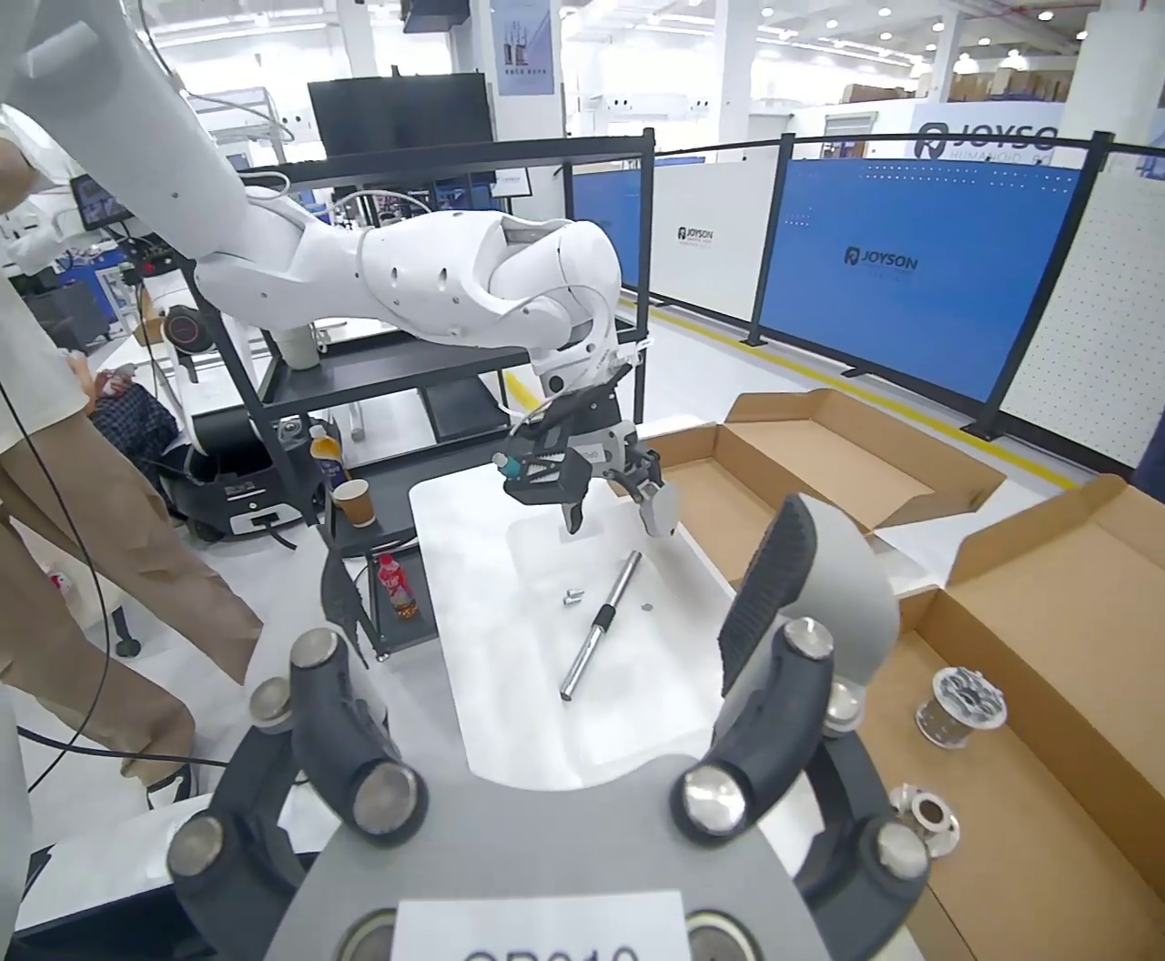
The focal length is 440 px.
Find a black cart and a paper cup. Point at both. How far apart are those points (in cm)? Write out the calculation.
Black cart: pixel (392, 384), depth ~ 89.6 cm
Paper cup: pixel (351, 501), depth ~ 107.5 cm
Gap in the image plane ~ 30.5 cm
Depth gap = 107.5 - 89.6 = 17.9 cm
Total distance = sqrt(gap in the image plane**2 + depth gap**2) = sqrt(30.5**2 + 17.9**2) = 35.4 cm
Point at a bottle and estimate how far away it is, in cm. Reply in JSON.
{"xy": [396, 582], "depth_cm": 117.6}
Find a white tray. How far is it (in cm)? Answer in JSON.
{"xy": [511, 693], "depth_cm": 42.9}
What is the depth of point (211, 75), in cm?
326.4
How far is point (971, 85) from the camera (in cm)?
272.1
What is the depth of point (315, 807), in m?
0.59
